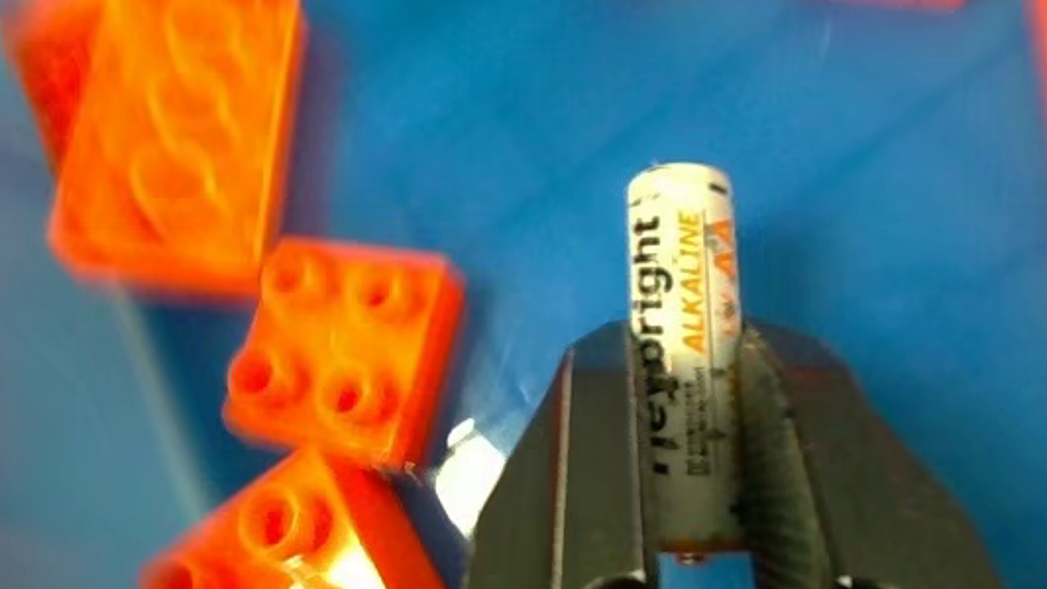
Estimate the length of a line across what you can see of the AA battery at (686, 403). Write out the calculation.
Physical size ~ 4.9 cm
Opposite edges: (682, 163), (690, 556)
Size in the image = sqrt((690 - 682)**2 + (556 - 163)**2) = 393 px
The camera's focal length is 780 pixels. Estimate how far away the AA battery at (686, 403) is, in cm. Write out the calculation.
Distance from the camera = focal length * physical size / size in the image = 780 * 4.9 / 393 = 9.7 cm
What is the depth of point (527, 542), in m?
0.065
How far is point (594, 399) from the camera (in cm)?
8.0
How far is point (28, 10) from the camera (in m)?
0.159
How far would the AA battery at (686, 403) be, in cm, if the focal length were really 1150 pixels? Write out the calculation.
Distance from the camera = focal length * physical size / size in the image = 1150 * 4.9 / 393 = 14.3 cm
